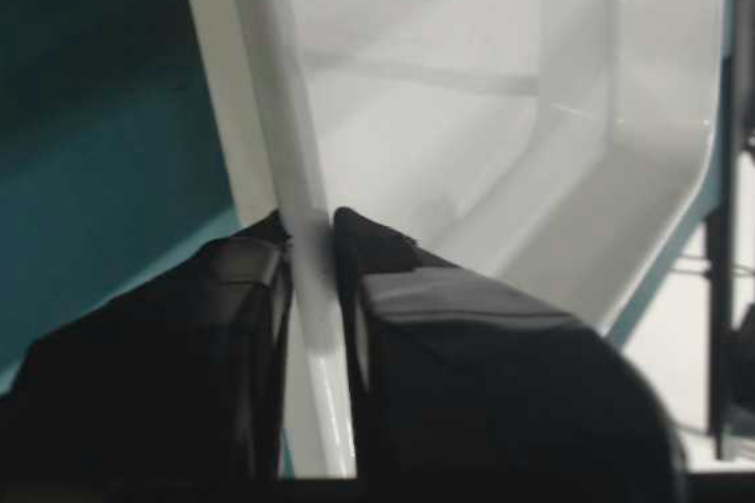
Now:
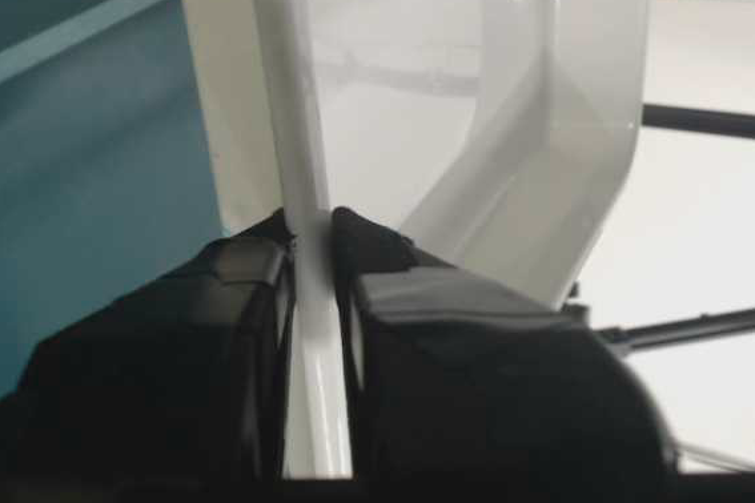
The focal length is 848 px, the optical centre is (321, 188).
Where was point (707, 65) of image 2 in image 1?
out of view
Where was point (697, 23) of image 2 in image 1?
out of view
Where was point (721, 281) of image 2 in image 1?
out of view
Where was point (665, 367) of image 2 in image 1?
out of view
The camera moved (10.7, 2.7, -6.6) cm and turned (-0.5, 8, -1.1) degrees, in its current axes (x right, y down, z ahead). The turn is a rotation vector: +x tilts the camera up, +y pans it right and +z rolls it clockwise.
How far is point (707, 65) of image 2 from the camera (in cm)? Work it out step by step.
In image 1: out of view, so can't triangulate
Estimated depth ≈ 121.2 cm
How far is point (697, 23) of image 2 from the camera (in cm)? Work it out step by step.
In image 1: out of view, so can't triangulate
Estimated depth ≈ 119.7 cm
